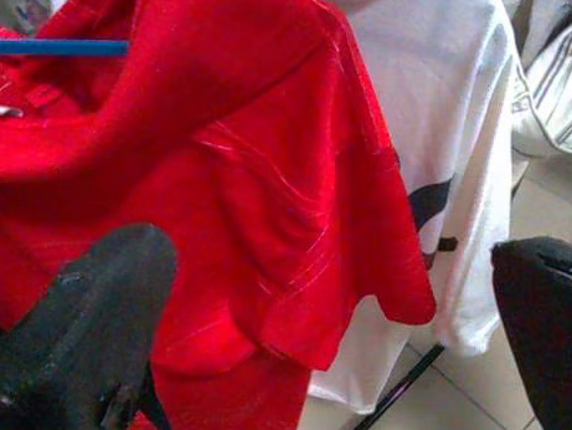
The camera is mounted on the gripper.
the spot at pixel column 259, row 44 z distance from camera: 7.8 in
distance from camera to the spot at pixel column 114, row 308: 2.9 in
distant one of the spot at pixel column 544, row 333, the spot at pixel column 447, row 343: The spot at pixel column 447, row 343
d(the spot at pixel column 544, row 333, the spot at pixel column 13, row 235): 9.8 in
